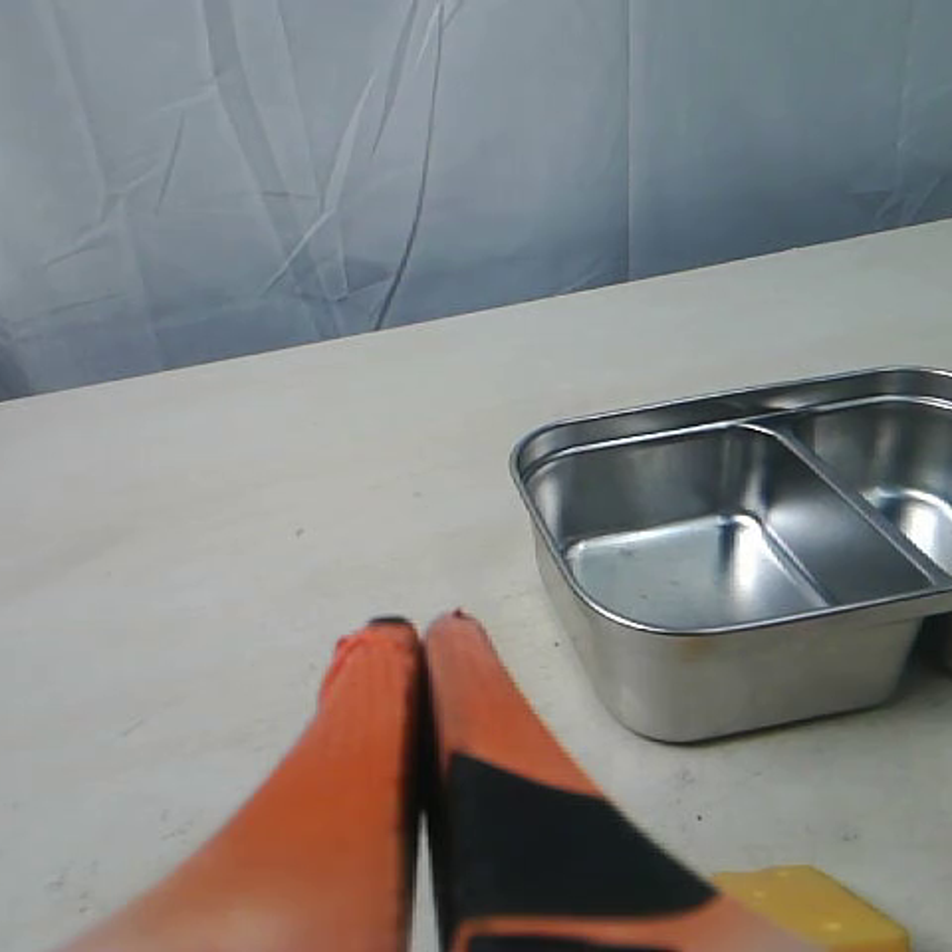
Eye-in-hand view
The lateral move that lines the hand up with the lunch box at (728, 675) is 103 mm to the right.
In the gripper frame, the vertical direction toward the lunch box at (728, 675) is down.
